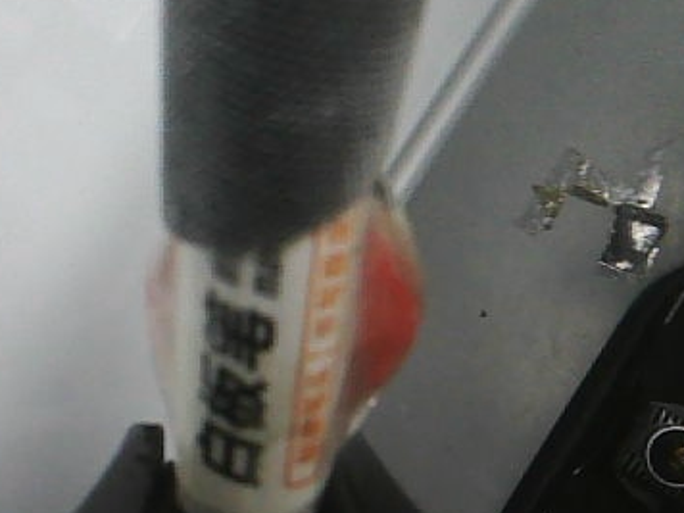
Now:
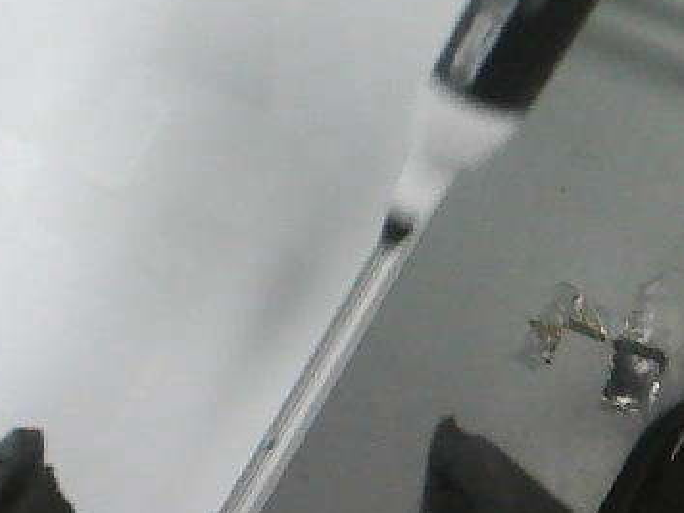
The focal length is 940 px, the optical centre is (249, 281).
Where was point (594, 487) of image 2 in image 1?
[586, 349]
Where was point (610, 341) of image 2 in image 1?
[612, 206]
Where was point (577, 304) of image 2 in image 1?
[582, 170]
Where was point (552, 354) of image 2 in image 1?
[552, 219]
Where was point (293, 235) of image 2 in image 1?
hidden
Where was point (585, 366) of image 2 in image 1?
[585, 231]
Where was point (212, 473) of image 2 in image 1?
hidden
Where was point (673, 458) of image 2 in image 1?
[669, 321]
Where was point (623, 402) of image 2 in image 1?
[620, 267]
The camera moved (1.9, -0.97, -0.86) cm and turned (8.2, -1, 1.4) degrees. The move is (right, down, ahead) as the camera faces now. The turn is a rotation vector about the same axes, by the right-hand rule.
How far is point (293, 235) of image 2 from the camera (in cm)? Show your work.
Same point in image 1: hidden, so can't triangulate
Depth by eye ~ 31.4 cm
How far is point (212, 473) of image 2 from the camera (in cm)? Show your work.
Same point in image 1: hidden, so can't triangulate
Depth by eye ~ 32.4 cm
